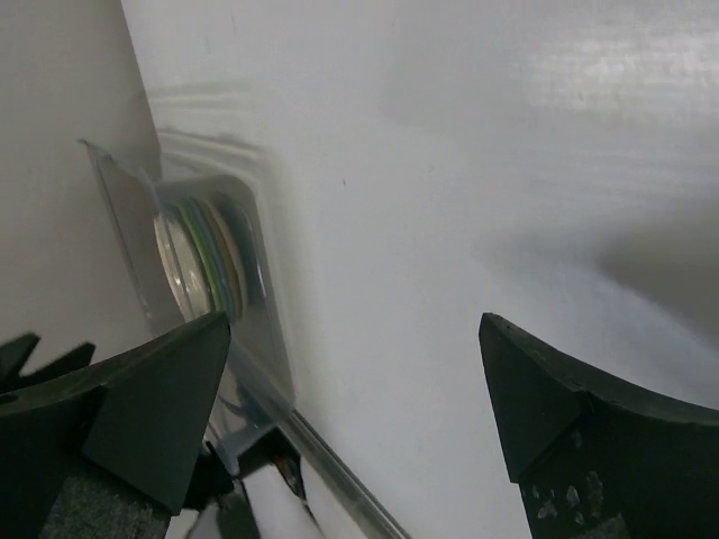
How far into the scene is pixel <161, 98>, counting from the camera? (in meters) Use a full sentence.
In camera coordinates, pixel <161, 98> has a depth of 0.561 metres.
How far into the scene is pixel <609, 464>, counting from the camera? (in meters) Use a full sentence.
In camera coordinates, pixel <609, 464> has a depth of 0.069 metres.
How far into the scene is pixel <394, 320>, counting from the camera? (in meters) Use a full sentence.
In camera coordinates, pixel <394, 320> has a depth of 0.266 metres.
